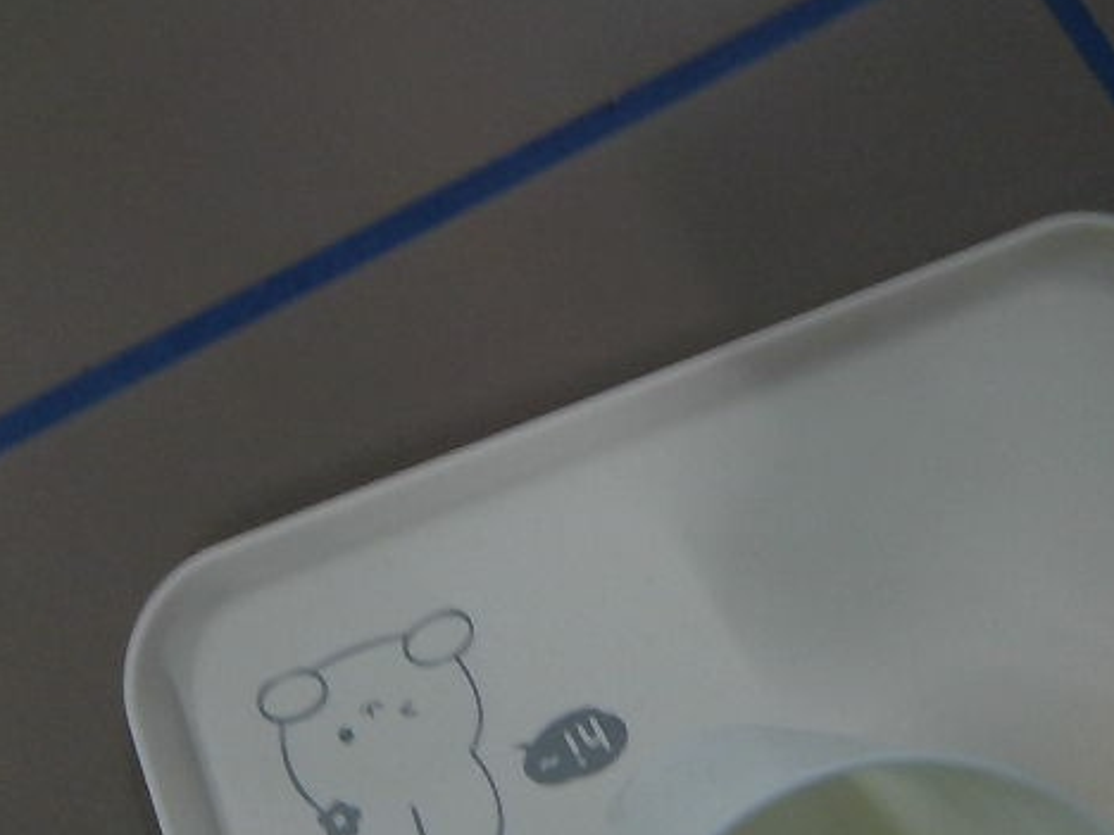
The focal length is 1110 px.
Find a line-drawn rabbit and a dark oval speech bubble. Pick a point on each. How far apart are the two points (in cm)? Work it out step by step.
Line-drawn rabbit: at (372, 760), depth ≈ 28.9 cm
Dark oval speech bubble: at (574, 743), depth ≈ 28.9 cm
Gap in the image plane ≈ 5.3 cm
Depth gap = 28.9 − 28.9 = 0.0 cm
Distance = √(gap in the image plane² + depth gap²) = √(5.3² + 0.0²) = 5.3 cm
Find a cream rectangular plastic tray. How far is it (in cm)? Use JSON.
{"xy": [908, 498], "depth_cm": 30.0}
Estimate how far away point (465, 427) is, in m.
0.308
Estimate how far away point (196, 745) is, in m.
0.290
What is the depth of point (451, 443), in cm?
30.7
